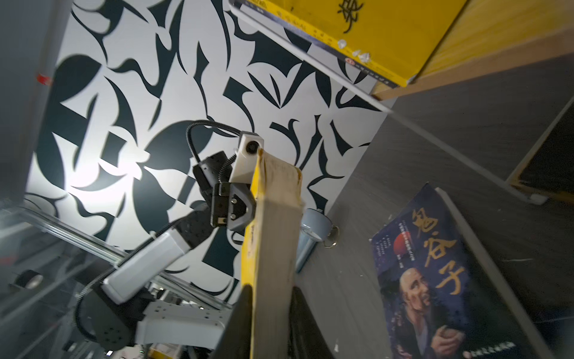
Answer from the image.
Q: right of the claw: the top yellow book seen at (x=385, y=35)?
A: Yes
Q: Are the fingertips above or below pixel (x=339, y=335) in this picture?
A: Above
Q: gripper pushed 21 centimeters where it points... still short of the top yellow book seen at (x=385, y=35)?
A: No
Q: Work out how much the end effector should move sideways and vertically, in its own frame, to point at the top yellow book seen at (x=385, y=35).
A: Right: 7.1 centimeters, then up: 10.9 centimeters
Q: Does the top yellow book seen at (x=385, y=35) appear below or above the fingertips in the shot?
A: Above
